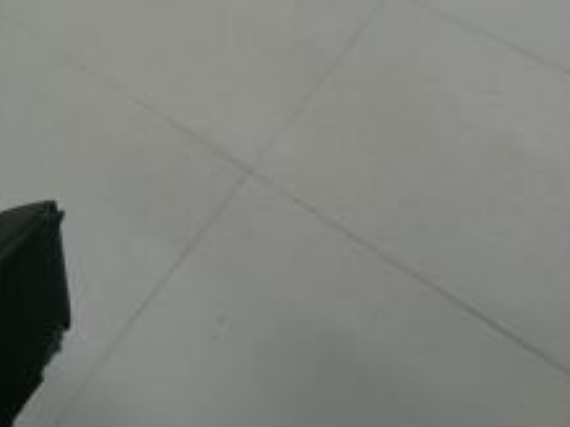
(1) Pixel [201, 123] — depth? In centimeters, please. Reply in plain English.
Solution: Pixel [201, 123] is at a depth of 20.5 cm.
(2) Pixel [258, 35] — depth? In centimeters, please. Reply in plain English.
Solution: Pixel [258, 35] is at a depth of 21.7 cm.
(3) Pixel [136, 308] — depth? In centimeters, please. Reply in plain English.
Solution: Pixel [136, 308] is at a depth of 18.4 cm.
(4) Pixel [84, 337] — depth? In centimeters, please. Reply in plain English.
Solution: Pixel [84, 337] is at a depth of 18.2 cm.
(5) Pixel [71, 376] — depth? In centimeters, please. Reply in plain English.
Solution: Pixel [71, 376] is at a depth of 17.8 cm.
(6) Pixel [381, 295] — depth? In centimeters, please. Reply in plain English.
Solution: Pixel [381, 295] is at a depth of 17.8 cm.
